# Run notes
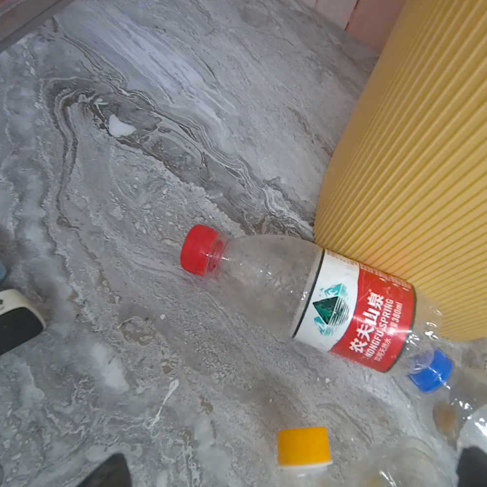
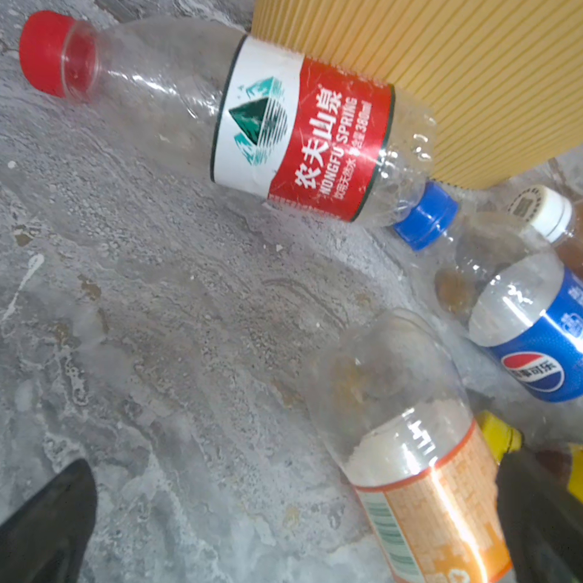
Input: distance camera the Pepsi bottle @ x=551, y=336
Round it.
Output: 18 centimeters
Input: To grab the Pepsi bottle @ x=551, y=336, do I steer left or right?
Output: right
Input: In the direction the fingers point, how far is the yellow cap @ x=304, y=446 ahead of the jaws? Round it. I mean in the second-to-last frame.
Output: 6 centimeters
